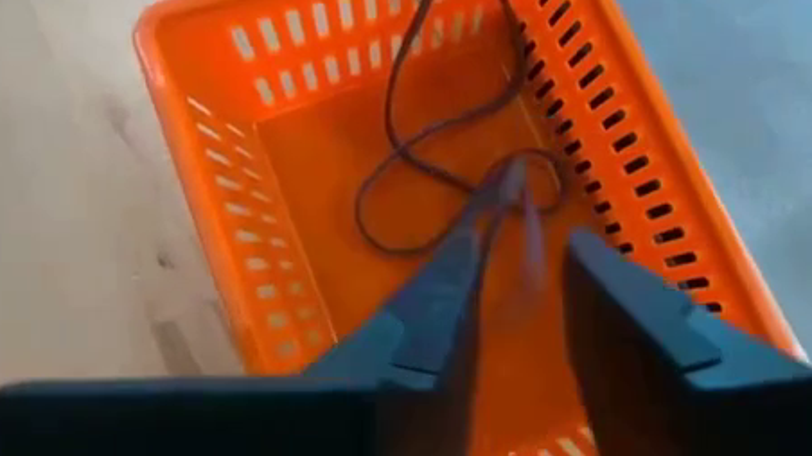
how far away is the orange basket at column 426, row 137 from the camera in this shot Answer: 19.0 cm
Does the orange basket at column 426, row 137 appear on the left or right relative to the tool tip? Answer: left
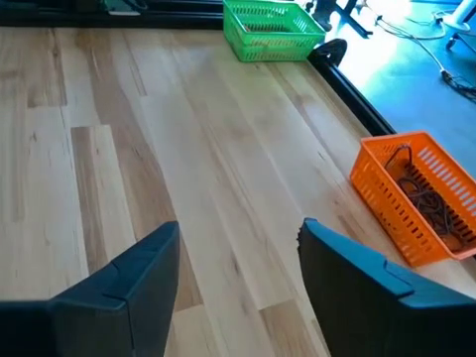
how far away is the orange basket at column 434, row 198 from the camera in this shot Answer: 38.8 cm
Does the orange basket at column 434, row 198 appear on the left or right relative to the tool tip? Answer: right
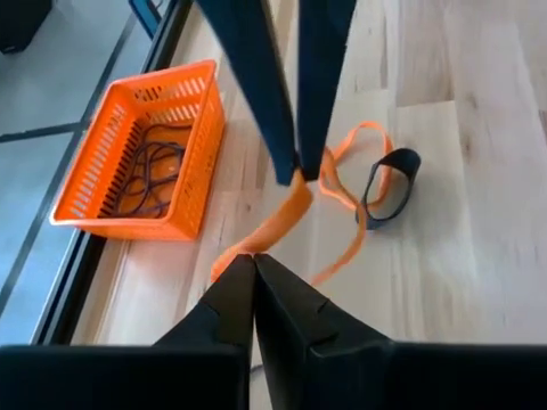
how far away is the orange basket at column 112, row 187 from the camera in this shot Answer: 33.1 cm
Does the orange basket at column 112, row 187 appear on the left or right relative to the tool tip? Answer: left
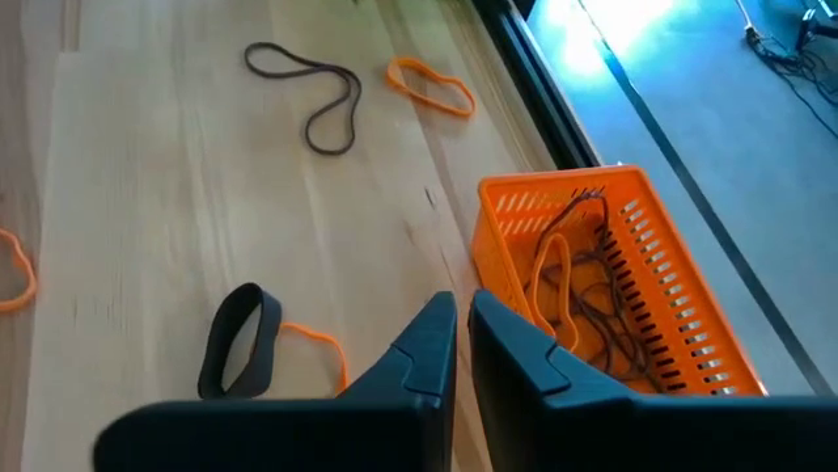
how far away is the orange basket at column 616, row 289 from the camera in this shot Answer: 27.1 cm
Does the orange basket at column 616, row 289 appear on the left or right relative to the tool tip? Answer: right
